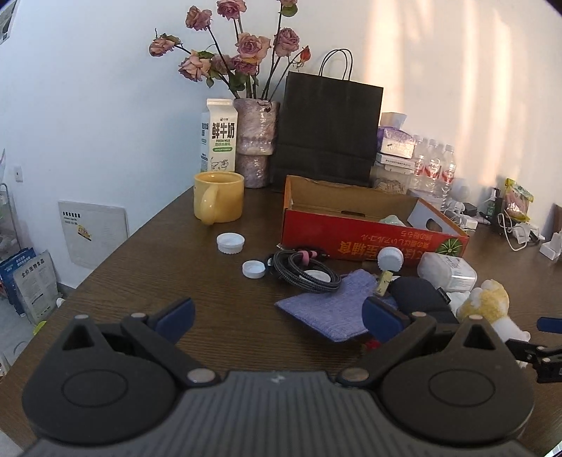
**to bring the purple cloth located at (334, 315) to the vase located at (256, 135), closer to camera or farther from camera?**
farther

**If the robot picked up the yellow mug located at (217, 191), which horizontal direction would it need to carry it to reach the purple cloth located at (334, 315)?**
right

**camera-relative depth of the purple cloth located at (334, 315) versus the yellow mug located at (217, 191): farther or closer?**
closer

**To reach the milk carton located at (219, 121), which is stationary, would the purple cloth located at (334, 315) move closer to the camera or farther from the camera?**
farther

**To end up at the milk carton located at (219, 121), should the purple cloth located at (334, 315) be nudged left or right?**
left

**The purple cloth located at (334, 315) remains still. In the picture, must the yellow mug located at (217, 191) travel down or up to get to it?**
down

